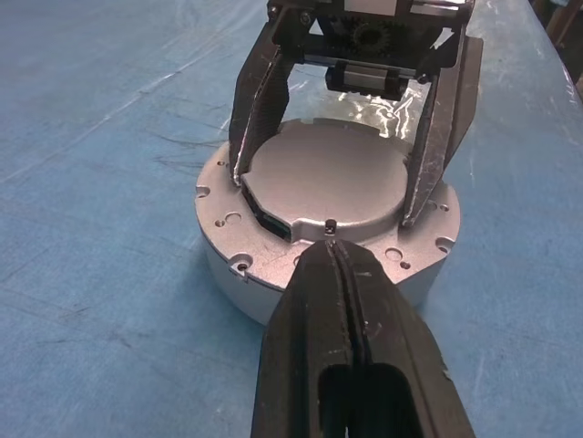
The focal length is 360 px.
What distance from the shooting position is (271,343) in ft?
0.215

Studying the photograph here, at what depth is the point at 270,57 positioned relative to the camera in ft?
0.450

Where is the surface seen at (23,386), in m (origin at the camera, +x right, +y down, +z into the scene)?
(-0.088, 0.054, 0.115)

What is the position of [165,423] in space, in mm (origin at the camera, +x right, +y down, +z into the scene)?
(-39, 63, 109)

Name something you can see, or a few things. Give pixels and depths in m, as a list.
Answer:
- motor housing [225,216]: 0.120 m
- lid [329,177]: 0.122 m

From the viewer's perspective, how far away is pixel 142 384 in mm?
117

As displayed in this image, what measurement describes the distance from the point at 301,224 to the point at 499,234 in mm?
110

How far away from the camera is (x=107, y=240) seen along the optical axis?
0.518 feet

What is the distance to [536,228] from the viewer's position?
0.171 meters

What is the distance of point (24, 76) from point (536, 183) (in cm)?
35.7

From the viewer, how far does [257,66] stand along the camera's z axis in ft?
0.446

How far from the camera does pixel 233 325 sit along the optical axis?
0.132 m

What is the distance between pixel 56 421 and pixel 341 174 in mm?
119

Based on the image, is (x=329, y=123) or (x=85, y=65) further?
(x=85, y=65)

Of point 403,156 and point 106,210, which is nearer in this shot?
point 403,156

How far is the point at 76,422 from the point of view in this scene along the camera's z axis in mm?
108

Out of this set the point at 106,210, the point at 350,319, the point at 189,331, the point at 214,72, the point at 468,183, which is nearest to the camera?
the point at 350,319

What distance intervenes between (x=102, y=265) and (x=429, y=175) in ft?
0.432
